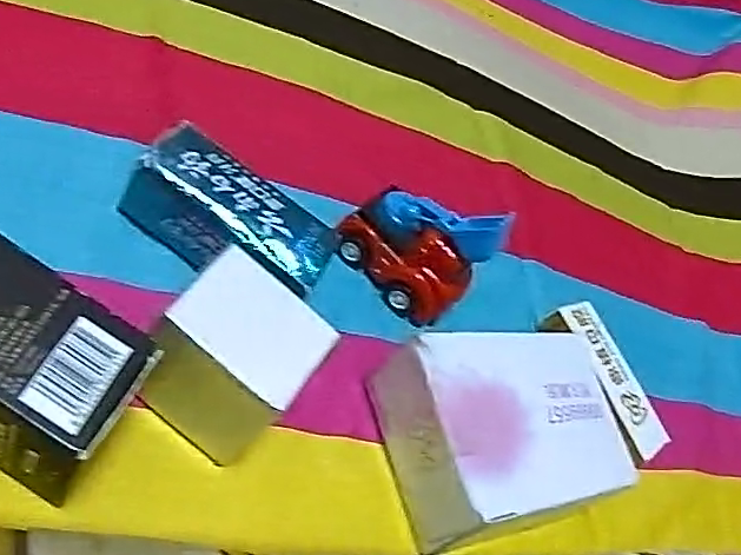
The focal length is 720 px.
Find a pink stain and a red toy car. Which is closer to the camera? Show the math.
Pink stain: at (509, 440), depth ≈ 23.2 cm
Red toy car: at (409, 257), depth ≈ 26.5 cm
Comparison: 23.2 < 26.5
Closer: pink stain
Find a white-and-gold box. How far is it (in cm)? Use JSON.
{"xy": [244, 357], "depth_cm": 17.8}
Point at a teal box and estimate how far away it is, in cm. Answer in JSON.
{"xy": [226, 204], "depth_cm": 21.9}
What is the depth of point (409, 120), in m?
0.35
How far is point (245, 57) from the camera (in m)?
0.30
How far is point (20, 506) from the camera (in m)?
0.17
